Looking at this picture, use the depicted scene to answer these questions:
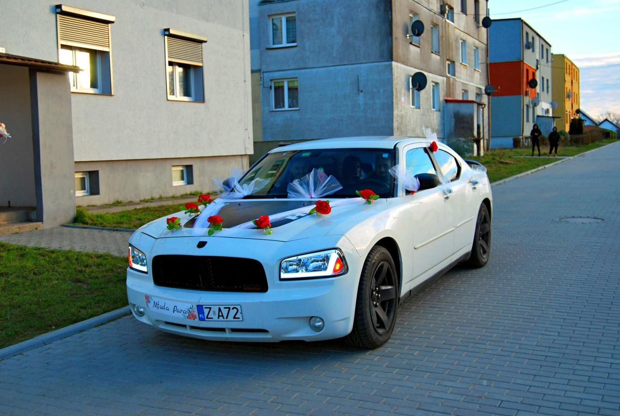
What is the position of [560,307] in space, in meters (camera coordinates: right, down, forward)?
(2.30, 0.91, 6.00)

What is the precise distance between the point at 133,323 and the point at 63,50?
8.40 metres

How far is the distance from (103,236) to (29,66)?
2.92 m

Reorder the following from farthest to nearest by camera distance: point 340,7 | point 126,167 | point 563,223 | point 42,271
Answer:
point 340,7 → point 126,167 → point 563,223 → point 42,271

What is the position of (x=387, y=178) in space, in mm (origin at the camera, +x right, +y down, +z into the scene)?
(698, -264, 5902)

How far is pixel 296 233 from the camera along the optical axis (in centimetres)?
463

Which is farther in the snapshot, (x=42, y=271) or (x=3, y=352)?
(x=42, y=271)

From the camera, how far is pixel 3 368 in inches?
190

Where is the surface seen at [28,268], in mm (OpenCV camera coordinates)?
(-3342, 720, 7754)

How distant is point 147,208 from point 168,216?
8.12 m

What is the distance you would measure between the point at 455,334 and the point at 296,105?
2354 centimetres

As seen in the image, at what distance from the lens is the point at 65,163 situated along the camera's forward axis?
36.2 feet

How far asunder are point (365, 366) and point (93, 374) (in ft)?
6.34

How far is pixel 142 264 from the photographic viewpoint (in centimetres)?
508

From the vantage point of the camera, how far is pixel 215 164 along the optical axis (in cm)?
1691

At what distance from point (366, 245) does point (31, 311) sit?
3423mm

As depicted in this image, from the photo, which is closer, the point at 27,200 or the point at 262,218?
the point at 262,218

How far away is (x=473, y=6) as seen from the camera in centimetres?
3794

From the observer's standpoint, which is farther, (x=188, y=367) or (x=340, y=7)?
(x=340, y=7)

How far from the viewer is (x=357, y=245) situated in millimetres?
4652

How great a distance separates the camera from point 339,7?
26.7m

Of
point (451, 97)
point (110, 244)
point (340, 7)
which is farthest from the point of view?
point (451, 97)

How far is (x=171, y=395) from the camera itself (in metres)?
4.20
